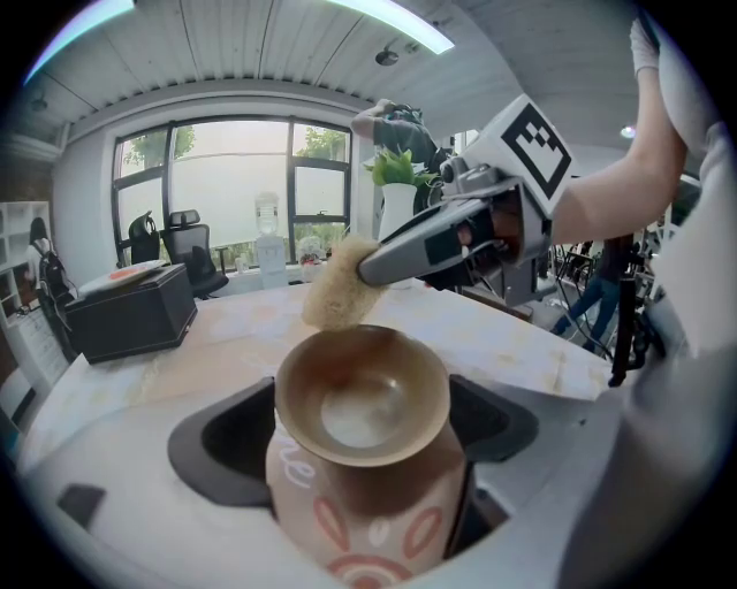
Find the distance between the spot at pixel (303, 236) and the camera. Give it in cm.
243 cm

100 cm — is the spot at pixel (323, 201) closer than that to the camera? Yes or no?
no

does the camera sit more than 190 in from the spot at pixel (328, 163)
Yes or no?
no

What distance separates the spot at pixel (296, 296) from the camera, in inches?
14 in

